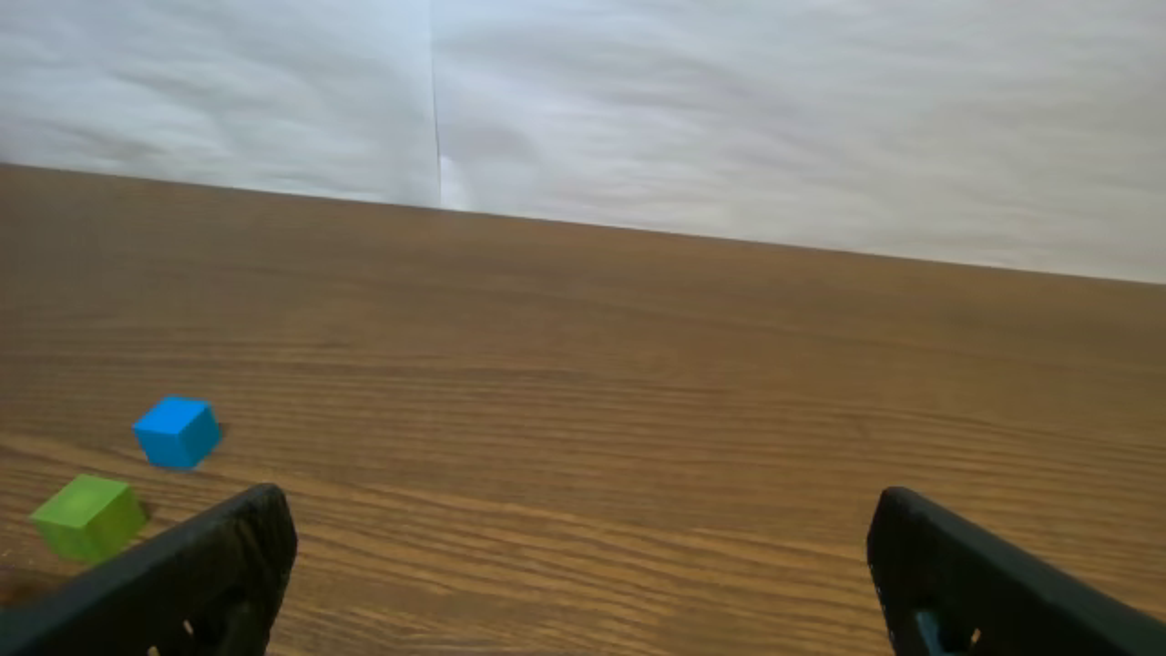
Identify whichever of the blue cube @ <177, 432> and the green cube @ <86, 516> lies farther from the camera. Reply in plain English.
Answer:
My answer is the blue cube.
Can I get the width of the blue cube @ <177, 432>? No need to be exact. Reply in plain English.
Answer:
Somewhere near 4 centimeters.
